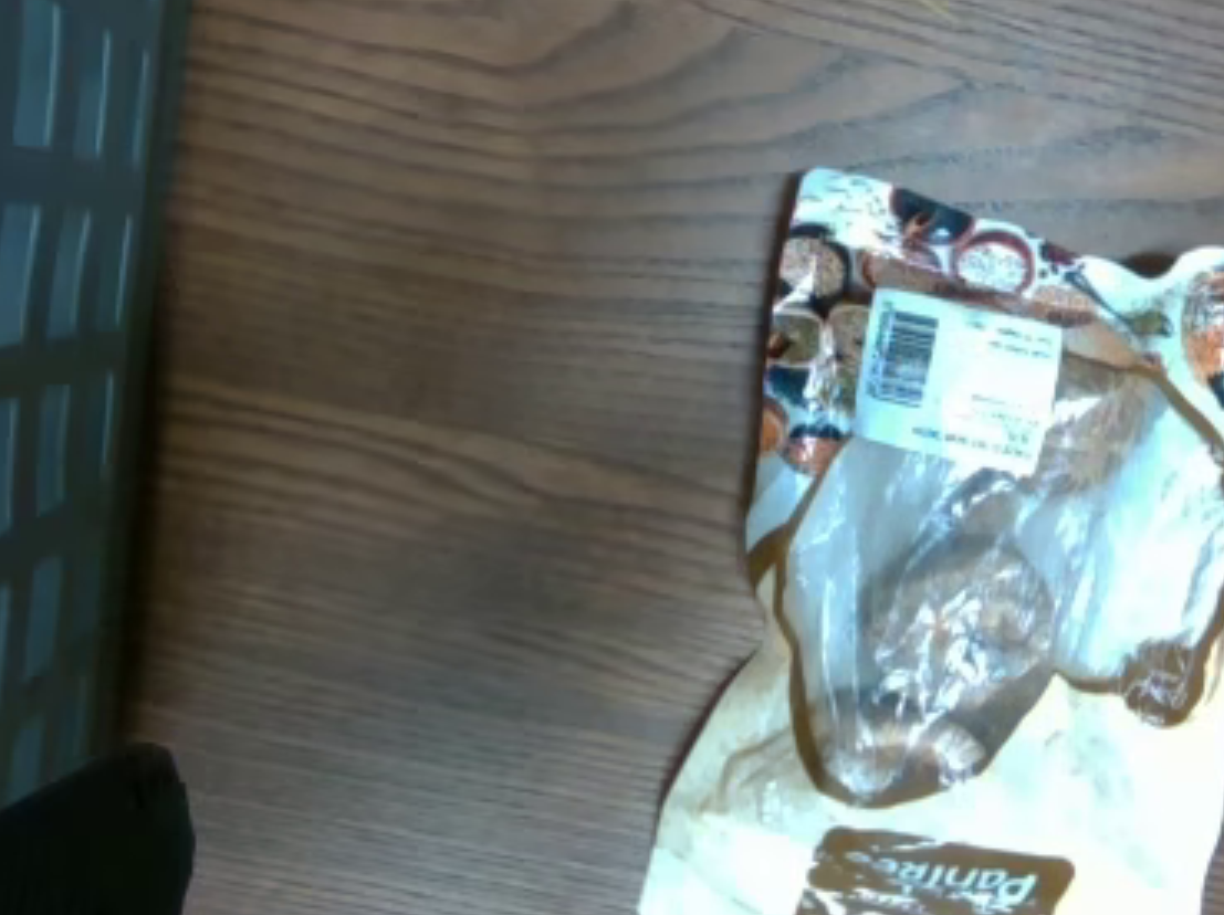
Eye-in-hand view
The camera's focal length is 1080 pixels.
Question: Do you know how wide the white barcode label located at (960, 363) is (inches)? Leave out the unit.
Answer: 1.9

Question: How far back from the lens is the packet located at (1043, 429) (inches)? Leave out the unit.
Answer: 10.9

